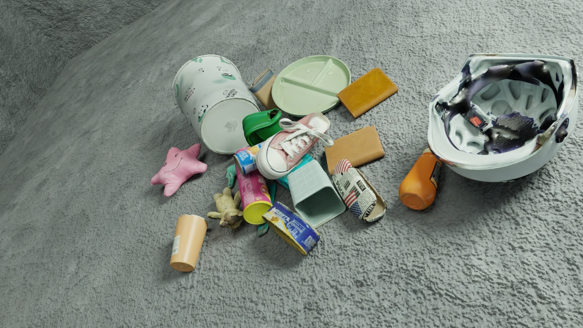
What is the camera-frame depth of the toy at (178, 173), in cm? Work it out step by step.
Opposite edges: (150, 184), (200, 148)
True size parallel to the image plane ≈ 18.8 cm
Size in the image = √((200 − 150)² + (184 − 148)²) = 62 px
Focal length ≈ 420 px
Distance from the camera = focal length × true size / size in the image = 420 × 18.8 / 62 = 127.4 cm
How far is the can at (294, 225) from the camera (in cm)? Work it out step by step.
Opposite edges: (268, 209), (314, 246)
True size parallel to the image plane ≈ 12.4 cm
Size in the image = √((314 − 268)² + (246 − 209)²) = 59 px
Distance from the camera = focal length × true size / size in the image = 420 × 12.4 / 59 = 88.3 cm
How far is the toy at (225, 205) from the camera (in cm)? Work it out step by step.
Opposite edges: (226, 187), (226, 227)
True size parallel to the image plane ≈ 10.2 cm
Size in the image = 227 − 187 = 40 px
Distance from the camera = focal length × true size / size in the image = 420 × 10.2 / 40 = 107.1 cm
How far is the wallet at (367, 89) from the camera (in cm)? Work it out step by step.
Opposite edges: (345, 107), (389, 78)
True size parallel to the image plane ≈ 13.5 cm
Size in the image = √((389 − 345)² + (107 − 78)²) = 53 px
Distance from the camera = focal length × true size / size in the image = 420 × 13.5 / 53 = 107.0 cm
